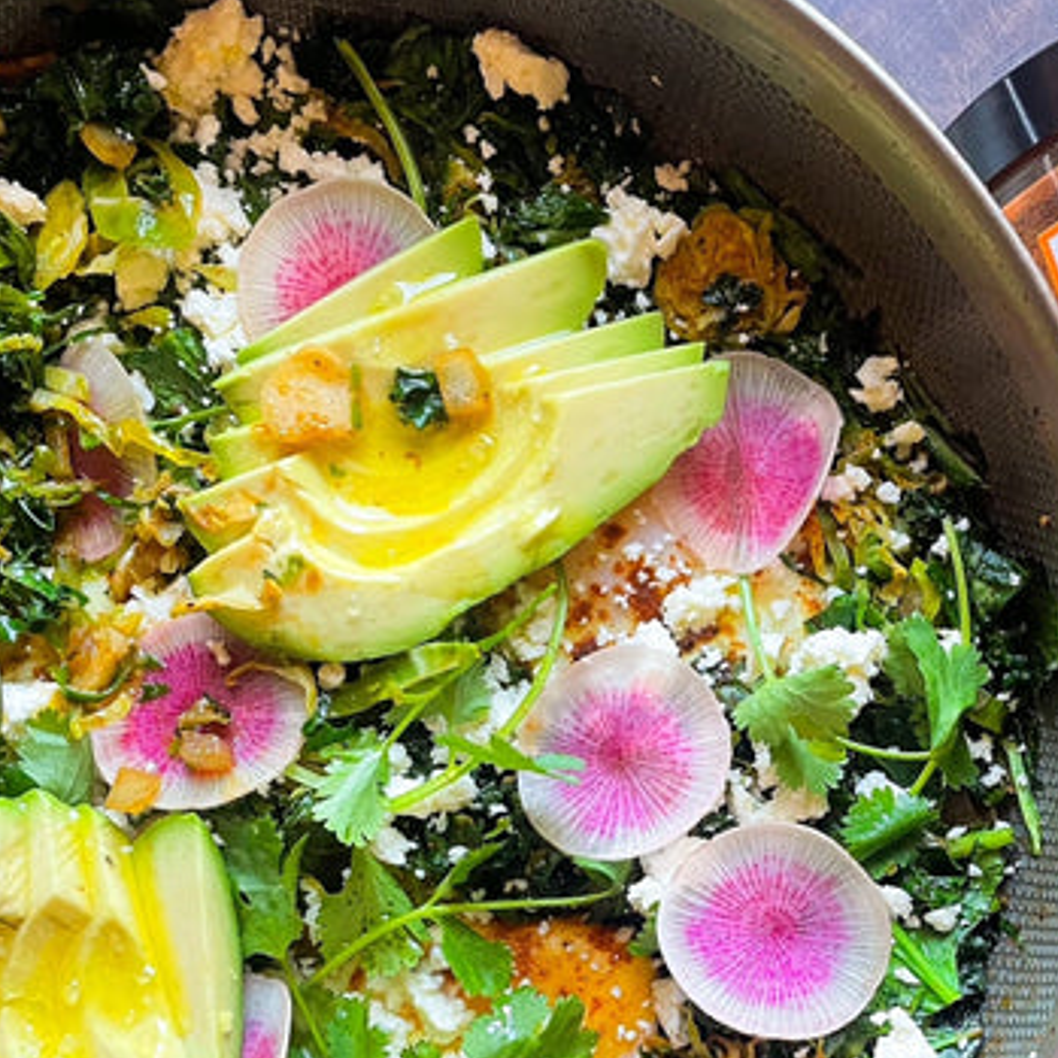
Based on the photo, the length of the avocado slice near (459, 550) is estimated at 0.094 meters.
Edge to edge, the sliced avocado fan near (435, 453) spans 0.053 meters.
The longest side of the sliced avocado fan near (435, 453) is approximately 0.097 meters.
